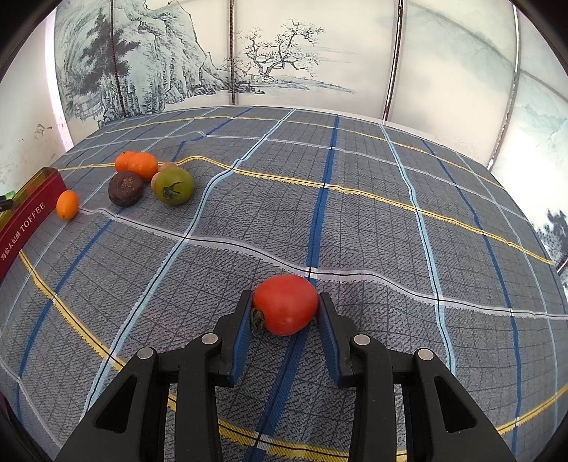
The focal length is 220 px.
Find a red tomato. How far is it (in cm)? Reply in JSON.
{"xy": [287, 300], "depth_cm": 10.5}
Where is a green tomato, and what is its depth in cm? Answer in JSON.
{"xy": [174, 183], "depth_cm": 17.4}
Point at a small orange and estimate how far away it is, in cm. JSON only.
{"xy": [142, 164], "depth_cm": 20.3}
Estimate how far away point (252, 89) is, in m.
0.58
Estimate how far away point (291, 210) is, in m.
0.19
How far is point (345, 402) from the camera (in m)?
0.09
